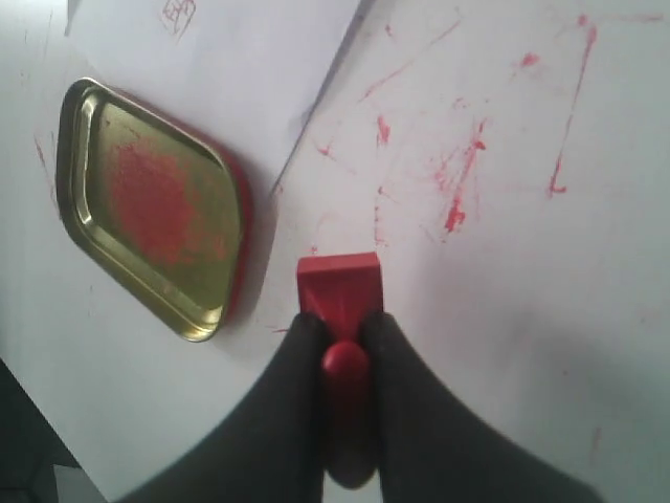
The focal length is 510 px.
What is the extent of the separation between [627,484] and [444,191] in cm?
8.8

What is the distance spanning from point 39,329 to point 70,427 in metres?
0.07

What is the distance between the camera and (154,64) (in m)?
0.23

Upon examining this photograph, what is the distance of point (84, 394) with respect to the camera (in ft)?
1.01

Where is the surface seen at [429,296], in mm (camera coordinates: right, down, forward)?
(29, 21, 158)

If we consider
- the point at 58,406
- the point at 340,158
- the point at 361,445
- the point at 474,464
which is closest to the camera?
the point at 474,464

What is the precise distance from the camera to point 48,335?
0.33m

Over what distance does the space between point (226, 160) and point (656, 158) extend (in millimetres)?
138

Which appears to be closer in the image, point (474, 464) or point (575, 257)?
point (474, 464)

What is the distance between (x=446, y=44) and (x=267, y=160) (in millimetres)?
79

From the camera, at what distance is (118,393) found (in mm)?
282

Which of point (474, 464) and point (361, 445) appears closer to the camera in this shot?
point (474, 464)

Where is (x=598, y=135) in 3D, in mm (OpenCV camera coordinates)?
(63, -22, 125)

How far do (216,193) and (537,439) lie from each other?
14.3 centimetres

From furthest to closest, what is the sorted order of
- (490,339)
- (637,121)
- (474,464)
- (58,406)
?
(58,406) → (490,339) → (637,121) → (474,464)

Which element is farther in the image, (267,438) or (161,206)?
(161,206)

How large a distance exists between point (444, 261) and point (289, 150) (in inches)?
2.75

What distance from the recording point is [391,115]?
0.16 m

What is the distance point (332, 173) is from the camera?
175 millimetres

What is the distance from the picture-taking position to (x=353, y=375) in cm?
9.4

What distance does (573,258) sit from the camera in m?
0.13

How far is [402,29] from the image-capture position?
15.4cm

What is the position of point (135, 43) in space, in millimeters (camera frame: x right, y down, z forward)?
(-90, -84, 236)
